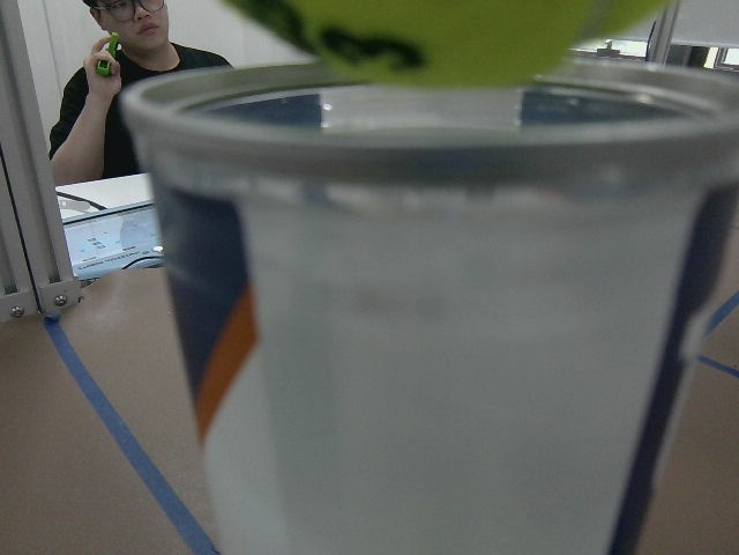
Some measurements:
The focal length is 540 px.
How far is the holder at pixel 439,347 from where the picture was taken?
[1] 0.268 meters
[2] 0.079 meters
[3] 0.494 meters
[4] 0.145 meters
[4] 0.145 meters
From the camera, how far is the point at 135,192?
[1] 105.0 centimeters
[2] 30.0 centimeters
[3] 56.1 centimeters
[1] 105.0 centimeters
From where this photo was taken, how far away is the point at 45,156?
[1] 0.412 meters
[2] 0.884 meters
[1] 0.412 meters
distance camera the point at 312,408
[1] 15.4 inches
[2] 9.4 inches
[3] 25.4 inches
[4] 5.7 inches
[4] 5.7 inches
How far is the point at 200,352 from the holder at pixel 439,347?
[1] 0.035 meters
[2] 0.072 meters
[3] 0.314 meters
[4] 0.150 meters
[2] 0.072 meters
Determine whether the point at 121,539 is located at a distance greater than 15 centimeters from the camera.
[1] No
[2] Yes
[2] Yes
